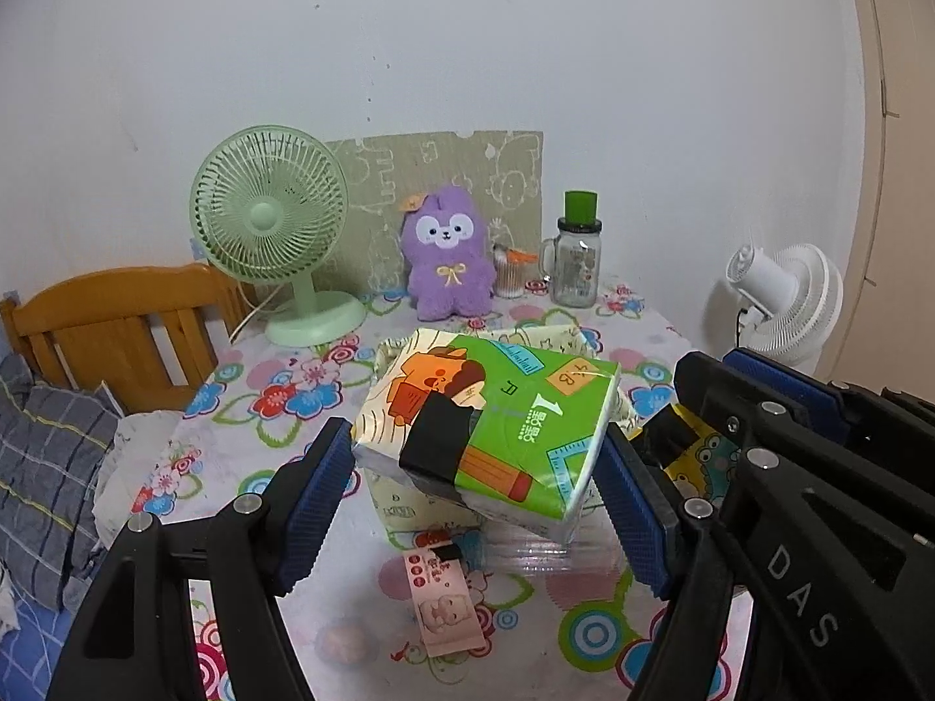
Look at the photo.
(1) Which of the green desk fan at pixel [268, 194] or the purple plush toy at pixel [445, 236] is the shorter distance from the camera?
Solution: The green desk fan is nearer the lens.
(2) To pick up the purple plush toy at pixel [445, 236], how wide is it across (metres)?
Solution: My estimate is 0.125m.
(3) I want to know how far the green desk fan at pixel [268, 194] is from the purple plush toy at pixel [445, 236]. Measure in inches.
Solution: Roughly 11.0in in a straight line.
